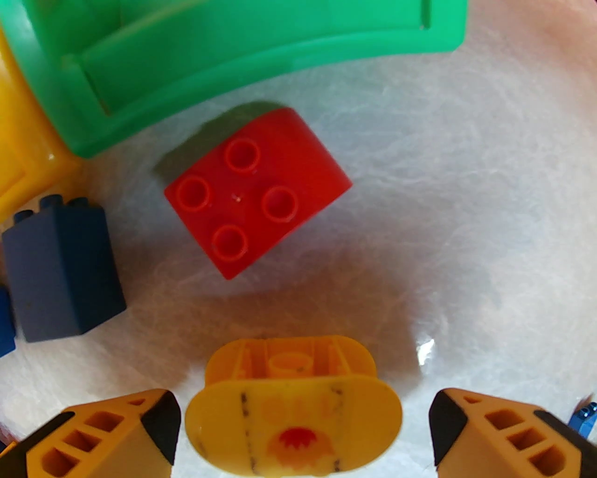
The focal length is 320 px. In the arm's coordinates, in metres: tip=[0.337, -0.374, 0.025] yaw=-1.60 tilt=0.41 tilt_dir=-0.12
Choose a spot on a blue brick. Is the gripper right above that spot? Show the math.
Blue brick: at (61, 269)
Spot straight below the gripper: (280, 394)
Offset right in the image: about -0.062 m
Offset up in the image: about 0.041 m
Image right, in the arm's axes = (cos(yaw), sin(yaw)) = (cos(-1.60), sin(-1.60)) = (-0.029, -1.000)
Image up, in the arm's axes = (-sin(yaw), cos(yaw)) = (1.000, -0.029)
Move = offset right * image right + offset up * image up = -0.062 * (-0.029, -1.000) + 0.041 * (1.000, -0.029) = (0.043, 0.061) m
Goal = tip + move = (0.337, -0.374) + (0.043, 0.061) = (0.380, -0.313) m
Length of the move = sqrt(0.043^2 + 0.061^2) = 0.075 m
Lined up (within 0.02 m)? 0.075 >= 0.02, so no
